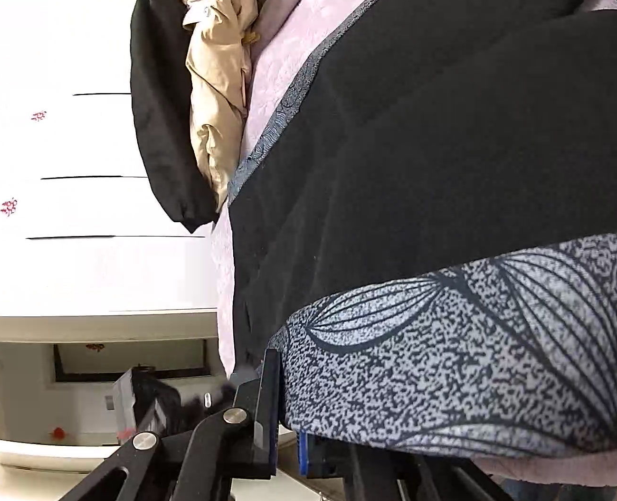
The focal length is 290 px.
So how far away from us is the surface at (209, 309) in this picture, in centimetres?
140.4 cm
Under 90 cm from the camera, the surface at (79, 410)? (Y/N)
N
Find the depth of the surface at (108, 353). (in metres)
2.537 m
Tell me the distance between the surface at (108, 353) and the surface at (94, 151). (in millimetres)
2345 mm
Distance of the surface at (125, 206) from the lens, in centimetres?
131.5 cm
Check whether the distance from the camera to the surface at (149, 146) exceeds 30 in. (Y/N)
N
